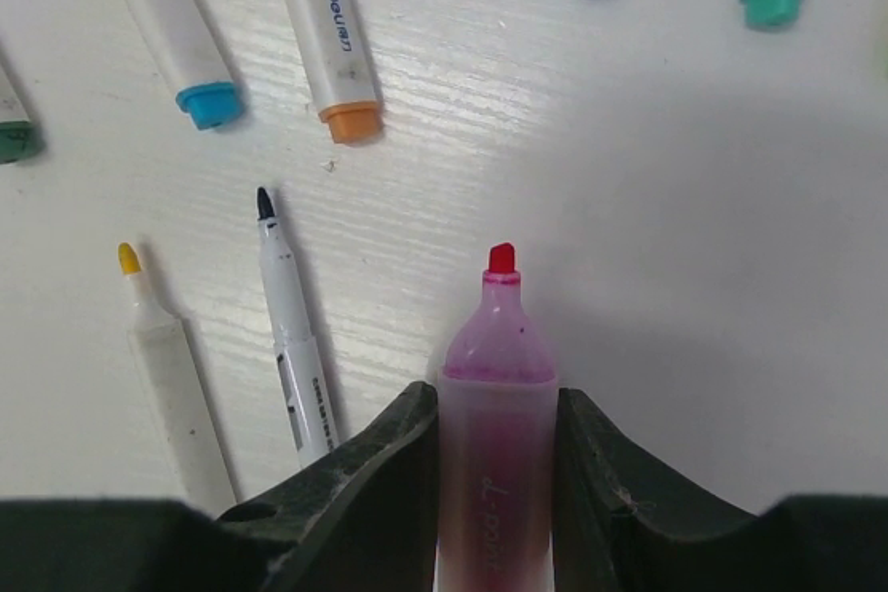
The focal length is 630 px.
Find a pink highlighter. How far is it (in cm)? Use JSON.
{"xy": [499, 377], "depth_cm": 11.7}
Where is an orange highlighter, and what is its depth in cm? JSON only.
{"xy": [321, 8], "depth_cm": 12.6}
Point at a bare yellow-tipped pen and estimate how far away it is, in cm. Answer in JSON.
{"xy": [130, 260], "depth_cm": 14.6}
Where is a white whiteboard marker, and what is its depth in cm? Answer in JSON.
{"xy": [165, 361], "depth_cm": 15.2}
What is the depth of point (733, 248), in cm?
14.0
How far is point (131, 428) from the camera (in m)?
0.164
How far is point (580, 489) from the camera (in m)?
0.084
